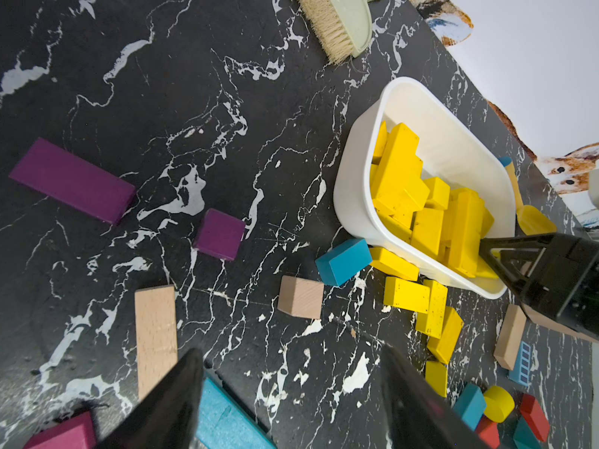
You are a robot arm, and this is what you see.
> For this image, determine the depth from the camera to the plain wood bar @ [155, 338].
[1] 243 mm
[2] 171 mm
2
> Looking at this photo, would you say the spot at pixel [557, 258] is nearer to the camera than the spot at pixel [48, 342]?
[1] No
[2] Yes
1
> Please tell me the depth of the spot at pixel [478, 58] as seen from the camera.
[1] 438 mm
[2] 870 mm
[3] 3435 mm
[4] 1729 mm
1
